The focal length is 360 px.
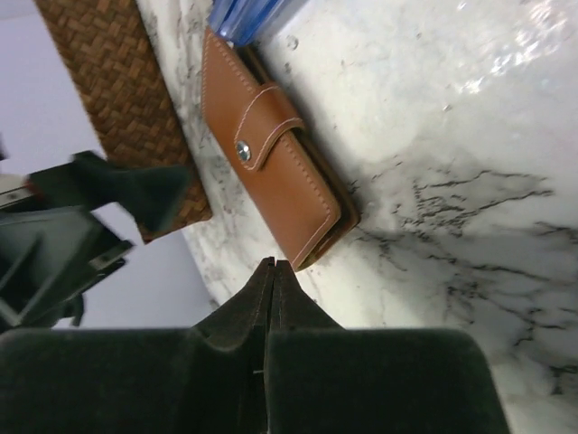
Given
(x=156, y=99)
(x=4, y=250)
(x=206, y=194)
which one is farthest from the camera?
(x=206, y=194)

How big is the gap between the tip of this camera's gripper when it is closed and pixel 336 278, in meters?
0.05

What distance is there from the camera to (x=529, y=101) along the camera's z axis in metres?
0.07

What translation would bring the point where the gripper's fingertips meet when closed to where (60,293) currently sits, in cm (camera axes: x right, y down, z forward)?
(-13.4, 2.5, 6.3)

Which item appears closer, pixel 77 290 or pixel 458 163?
pixel 458 163

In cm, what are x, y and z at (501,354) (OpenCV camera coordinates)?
(6.3, 4.0, 10.5)

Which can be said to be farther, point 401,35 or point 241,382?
point 401,35

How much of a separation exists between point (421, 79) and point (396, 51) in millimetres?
11

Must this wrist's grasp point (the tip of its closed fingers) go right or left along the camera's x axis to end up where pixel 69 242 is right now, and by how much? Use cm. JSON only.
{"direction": "left", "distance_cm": 11.7}

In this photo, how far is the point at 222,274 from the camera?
1.733 ft

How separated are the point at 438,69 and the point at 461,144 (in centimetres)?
1.9

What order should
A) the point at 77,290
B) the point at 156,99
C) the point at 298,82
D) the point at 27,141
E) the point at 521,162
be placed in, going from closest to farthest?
the point at 521,162 → the point at 298,82 → the point at 77,290 → the point at 156,99 → the point at 27,141

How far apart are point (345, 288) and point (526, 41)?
0.442 feet

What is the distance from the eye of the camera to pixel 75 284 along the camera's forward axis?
0.24m

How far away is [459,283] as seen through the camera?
108 mm

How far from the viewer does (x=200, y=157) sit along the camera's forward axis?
13.63 inches

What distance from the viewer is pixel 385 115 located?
10.7 centimetres

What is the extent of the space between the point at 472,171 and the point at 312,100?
0.233 feet

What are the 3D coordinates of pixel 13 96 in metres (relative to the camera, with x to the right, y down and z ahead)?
(-0.590, -0.261, 0.742)

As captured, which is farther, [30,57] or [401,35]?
[30,57]

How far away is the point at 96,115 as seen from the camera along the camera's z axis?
32.6 centimetres

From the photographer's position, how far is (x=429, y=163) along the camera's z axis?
10.0 centimetres

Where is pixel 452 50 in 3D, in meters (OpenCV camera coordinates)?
(0.037, -0.039, 0.080)

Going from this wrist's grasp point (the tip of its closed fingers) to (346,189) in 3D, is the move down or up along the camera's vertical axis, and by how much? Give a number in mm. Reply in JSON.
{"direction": "up", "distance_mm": 31}

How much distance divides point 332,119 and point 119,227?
804 millimetres

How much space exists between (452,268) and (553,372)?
0.04 meters

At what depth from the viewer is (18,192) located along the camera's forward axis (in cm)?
26.5
